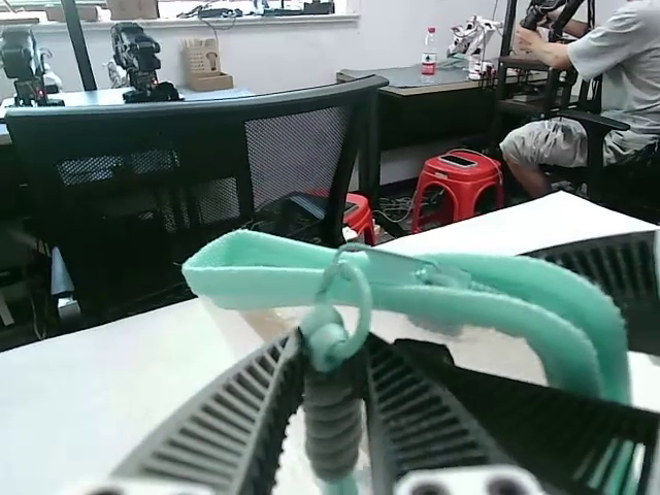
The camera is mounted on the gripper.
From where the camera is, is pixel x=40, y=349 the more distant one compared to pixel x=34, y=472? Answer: Yes.
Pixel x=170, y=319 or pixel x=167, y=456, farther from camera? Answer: pixel x=170, y=319
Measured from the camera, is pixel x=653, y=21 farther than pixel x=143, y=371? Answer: Yes.
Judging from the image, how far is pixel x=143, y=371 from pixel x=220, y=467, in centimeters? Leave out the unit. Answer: 37.0
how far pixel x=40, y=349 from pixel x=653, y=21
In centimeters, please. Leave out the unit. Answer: 163.1
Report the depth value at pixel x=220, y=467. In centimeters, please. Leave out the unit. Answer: 8.7
